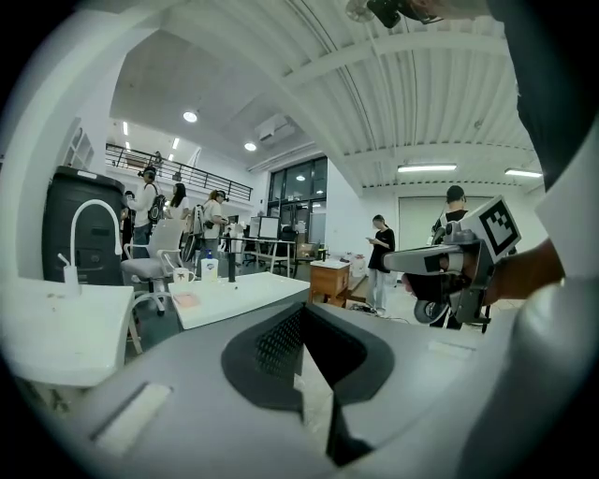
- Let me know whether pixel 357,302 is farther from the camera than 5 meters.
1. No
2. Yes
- 1. No
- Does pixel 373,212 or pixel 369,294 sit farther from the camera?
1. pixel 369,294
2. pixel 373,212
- 2. pixel 373,212
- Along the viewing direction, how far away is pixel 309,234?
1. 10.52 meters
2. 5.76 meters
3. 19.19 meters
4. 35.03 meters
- 2. 5.76 meters
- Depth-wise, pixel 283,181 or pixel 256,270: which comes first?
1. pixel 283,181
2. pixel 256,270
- 2. pixel 256,270
